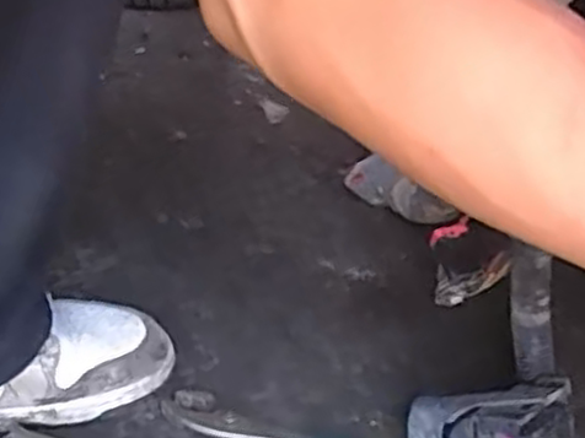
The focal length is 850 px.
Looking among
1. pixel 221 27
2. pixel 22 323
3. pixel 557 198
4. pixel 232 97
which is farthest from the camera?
pixel 232 97

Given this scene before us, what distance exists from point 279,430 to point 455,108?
0.972 feet

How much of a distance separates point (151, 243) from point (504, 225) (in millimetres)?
507

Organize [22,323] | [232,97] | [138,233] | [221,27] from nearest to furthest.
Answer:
1. [221,27]
2. [22,323]
3. [138,233]
4. [232,97]

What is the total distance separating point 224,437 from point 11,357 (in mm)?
138

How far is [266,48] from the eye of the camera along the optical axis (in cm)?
33.0

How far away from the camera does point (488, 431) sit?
0.47 metres

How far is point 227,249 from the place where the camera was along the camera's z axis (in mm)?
755

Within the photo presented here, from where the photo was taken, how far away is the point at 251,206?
33.29 inches

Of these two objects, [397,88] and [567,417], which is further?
[567,417]

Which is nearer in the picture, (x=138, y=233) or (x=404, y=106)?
(x=404, y=106)

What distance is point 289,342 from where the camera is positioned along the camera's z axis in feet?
2.08

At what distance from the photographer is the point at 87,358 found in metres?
0.52

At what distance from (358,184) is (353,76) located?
543mm

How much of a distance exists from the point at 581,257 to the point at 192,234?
20.92 inches

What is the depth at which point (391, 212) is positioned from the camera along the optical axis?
0.83 m

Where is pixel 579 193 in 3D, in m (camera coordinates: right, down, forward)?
(0.089, -0.008, 0.271)

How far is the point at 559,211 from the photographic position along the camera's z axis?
276mm

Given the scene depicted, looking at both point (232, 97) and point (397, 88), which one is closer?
point (397, 88)

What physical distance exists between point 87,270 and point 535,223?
0.50 metres

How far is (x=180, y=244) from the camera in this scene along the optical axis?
30.04 inches

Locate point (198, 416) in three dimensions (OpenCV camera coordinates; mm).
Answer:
(-59, 125, 529)

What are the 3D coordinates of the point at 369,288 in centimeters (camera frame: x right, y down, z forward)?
(6.5, 6.0, 72.4)
